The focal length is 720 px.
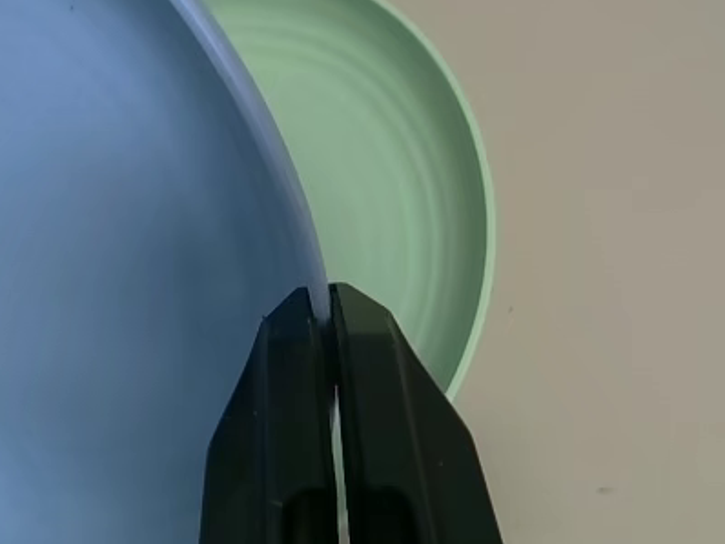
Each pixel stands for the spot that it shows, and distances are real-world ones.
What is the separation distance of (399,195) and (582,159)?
5.4 centimetres

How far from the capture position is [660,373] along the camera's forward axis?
0.706 feet

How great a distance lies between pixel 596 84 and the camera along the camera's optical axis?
0.735 ft

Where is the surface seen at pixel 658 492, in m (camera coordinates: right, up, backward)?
(0.082, -0.062, -0.210)

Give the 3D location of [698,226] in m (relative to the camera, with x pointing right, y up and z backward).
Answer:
(0.095, 0.013, -0.216)

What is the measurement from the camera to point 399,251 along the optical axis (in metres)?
0.22

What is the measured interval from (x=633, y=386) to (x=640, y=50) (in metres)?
0.10

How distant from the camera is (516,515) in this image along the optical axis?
0.21 m

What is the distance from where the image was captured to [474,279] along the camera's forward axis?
0.22m

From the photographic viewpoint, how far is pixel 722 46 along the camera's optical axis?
0.724ft

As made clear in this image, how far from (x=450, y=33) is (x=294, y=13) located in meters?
0.05

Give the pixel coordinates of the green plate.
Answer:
[401, 150]

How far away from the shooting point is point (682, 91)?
8.64 inches

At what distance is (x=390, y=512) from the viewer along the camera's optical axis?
84 millimetres

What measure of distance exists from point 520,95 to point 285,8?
0.08 meters
